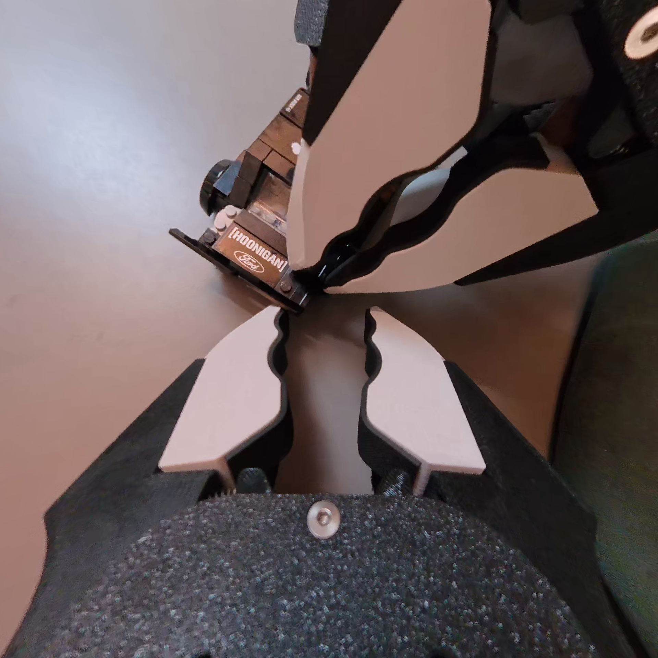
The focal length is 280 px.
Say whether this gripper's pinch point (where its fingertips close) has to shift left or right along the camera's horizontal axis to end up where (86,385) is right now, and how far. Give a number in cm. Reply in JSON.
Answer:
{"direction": "left", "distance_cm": 10.5}

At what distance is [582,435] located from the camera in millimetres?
158

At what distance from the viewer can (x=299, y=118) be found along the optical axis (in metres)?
0.13

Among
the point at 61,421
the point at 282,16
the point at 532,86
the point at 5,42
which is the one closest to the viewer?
the point at 532,86

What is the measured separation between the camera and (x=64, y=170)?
13.6 cm

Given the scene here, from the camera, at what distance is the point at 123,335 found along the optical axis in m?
0.13

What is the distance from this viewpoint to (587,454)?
152 millimetres

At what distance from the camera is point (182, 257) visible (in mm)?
142

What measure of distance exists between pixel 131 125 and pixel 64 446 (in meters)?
0.16

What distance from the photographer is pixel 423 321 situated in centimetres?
16.9

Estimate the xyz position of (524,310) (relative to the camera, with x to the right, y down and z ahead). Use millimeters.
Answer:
(135, -13, 190)

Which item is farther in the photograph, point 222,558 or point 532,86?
point 532,86

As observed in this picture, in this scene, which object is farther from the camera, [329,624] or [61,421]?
[61,421]

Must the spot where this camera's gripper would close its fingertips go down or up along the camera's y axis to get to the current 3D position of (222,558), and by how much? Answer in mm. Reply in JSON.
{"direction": "down", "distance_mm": 46}

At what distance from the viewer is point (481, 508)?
0.179 feet

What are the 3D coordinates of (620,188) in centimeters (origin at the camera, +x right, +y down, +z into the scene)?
(6.9, -3.3, 6.5)

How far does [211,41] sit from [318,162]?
17.9 centimetres

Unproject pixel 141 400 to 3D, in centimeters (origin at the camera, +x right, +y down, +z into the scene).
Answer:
(-8.5, 3.2, 12.5)

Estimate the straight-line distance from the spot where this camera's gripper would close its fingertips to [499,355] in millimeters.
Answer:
119

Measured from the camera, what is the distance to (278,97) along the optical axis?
0.574ft

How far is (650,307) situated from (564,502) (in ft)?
0.60

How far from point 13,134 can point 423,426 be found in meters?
0.22

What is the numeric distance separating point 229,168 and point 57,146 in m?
0.09

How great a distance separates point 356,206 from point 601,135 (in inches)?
2.16

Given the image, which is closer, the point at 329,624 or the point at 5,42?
the point at 329,624

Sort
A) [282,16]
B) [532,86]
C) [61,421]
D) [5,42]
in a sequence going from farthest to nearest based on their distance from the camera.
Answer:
[282,16], [5,42], [61,421], [532,86]

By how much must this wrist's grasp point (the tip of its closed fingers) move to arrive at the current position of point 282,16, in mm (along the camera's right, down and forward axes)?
(-30, -204, 45)
